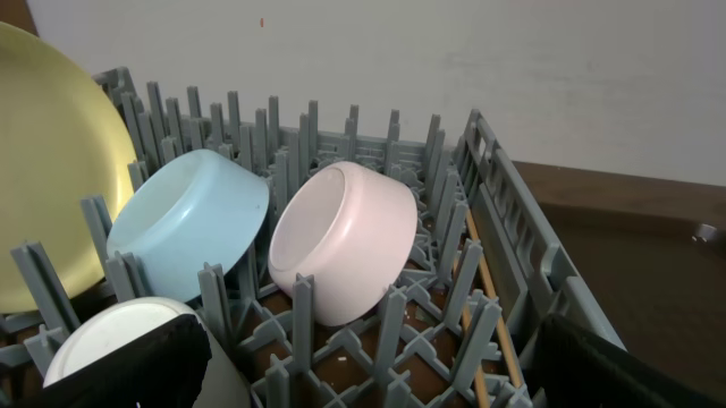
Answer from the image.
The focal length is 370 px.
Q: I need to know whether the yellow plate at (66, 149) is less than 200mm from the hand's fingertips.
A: no
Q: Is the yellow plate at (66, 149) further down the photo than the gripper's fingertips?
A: no
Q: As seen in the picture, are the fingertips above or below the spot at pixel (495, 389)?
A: above
